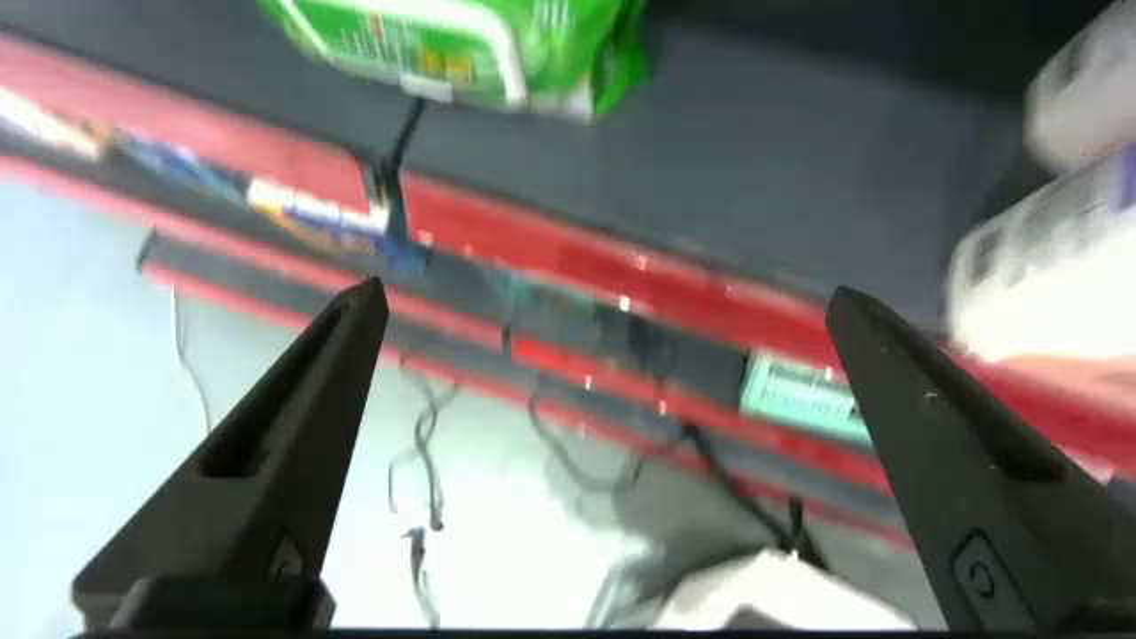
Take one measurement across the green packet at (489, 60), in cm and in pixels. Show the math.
Actual size ≈ 16.3 cm
Edge pixels: (327, 60), (645, 60)
Apparent size = 645 - 327 = 318 px
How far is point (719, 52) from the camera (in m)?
0.32
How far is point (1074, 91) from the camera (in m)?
0.26
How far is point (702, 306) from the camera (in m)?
0.30
